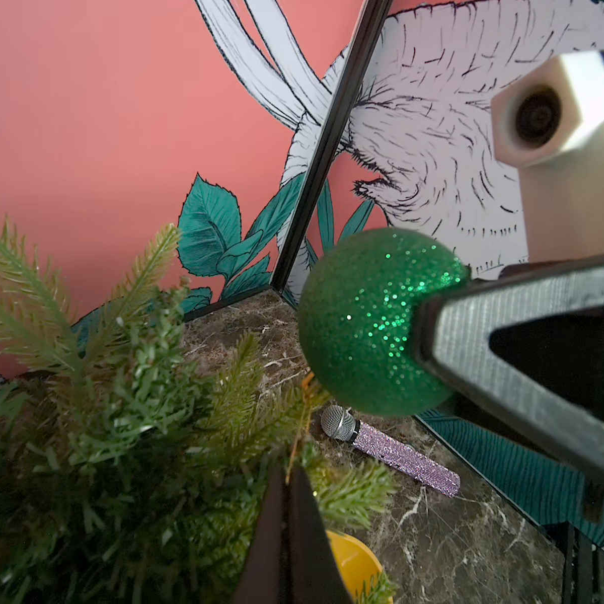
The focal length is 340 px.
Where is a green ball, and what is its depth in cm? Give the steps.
Pixel: (367, 322)
Endpoints: (367, 413), (393, 228)
Size in pixels = sqrt((393 - 367)^2 + (413 - 228)^2) = 187 px
Actual size: about 4.8 cm
Distance = focal length * actual size / size in pixels = 340 * 4.8 / 187 = 8.7 cm
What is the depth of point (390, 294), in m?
0.08
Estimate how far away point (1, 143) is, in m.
0.34
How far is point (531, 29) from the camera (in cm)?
47.5
